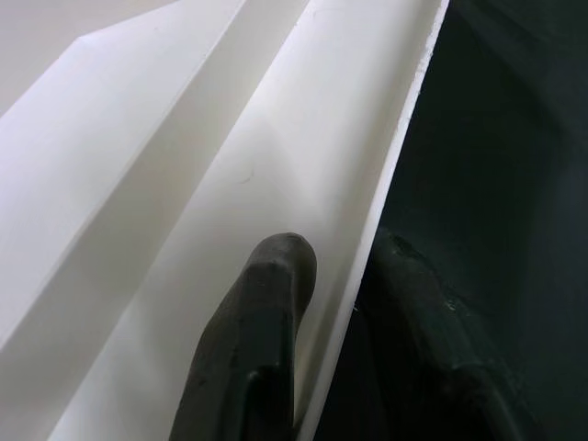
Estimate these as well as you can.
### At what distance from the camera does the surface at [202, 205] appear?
141 millimetres

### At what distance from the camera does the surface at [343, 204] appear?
133 millimetres

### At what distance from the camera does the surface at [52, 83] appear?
213 millimetres

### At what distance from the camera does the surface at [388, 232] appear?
80 millimetres

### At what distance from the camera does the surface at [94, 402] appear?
111 millimetres

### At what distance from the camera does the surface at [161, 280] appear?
127 millimetres

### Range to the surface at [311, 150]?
146 millimetres

